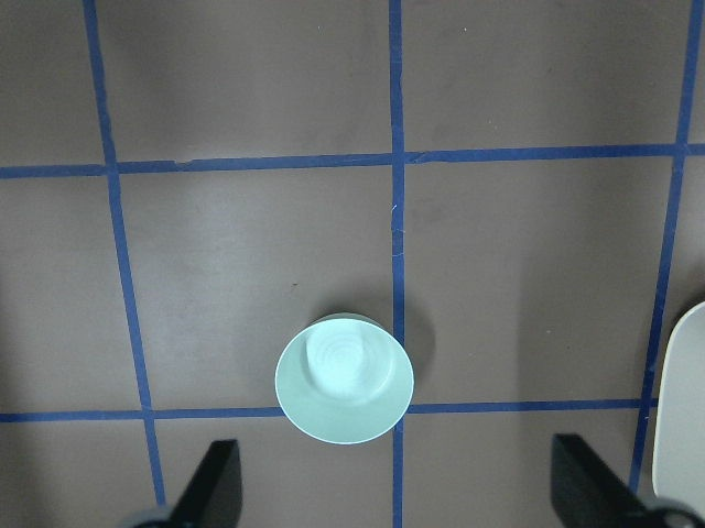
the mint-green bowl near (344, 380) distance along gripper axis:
317 mm
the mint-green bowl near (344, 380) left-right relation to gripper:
Left
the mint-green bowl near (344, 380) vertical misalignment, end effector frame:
Down 82 mm
